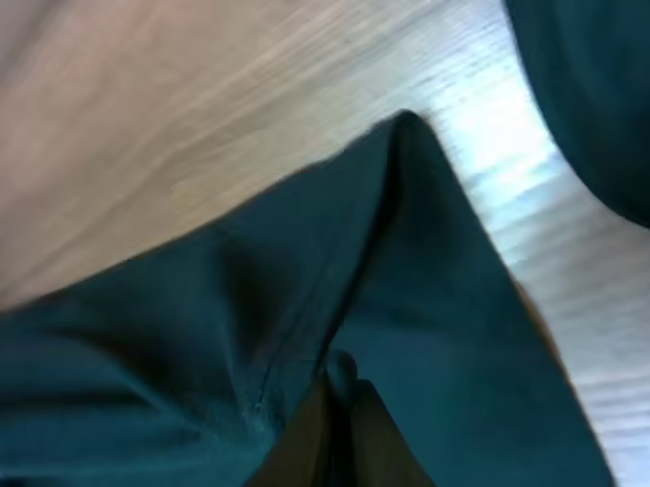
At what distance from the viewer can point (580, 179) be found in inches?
7.99

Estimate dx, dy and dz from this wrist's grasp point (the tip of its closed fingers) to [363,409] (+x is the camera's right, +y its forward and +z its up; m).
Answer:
(0.004, -0.019, 0.006)

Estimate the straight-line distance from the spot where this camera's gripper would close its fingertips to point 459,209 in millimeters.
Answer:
162

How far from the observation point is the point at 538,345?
22.3 cm

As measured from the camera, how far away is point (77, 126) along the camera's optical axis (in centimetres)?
36.1

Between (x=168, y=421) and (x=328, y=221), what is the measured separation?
0.213 m

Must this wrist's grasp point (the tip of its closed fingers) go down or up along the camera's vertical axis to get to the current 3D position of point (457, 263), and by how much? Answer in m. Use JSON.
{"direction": "up", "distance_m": 0.024}

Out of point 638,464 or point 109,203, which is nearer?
point 638,464

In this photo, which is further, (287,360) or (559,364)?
(287,360)

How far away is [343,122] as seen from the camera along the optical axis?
0.837 ft

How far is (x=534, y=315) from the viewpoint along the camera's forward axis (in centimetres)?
22.4

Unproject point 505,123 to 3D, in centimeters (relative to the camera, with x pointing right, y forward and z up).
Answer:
(9.1, 21.6, 6.0)

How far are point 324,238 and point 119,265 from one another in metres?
0.195

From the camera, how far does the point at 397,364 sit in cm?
25.9

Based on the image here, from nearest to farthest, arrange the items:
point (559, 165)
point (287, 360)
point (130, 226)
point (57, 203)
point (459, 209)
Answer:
1. point (559, 165)
2. point (459, 209)
3. point (287, 360)
4. point (130, 226)
5. point (57, 203)

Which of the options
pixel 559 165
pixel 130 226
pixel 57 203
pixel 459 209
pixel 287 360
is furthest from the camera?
pixel 57 203

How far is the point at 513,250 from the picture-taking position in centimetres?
22.4

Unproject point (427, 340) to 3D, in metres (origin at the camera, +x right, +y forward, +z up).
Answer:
(0.058, 0.248, -0.055)

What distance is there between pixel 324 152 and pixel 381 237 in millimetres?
63

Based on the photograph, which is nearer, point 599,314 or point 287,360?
point 599,314

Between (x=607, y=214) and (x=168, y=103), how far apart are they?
0.281m

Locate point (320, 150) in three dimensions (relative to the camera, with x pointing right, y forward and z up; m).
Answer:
(-0.002, 0.265, 0.056)

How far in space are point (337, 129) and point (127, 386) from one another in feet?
0.843

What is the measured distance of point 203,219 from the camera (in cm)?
31.6

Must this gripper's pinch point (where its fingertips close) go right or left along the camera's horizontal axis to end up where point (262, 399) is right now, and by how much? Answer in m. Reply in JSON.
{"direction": "left", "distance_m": 0.045}

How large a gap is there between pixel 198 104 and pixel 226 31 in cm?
5.1

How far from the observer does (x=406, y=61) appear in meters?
0.233
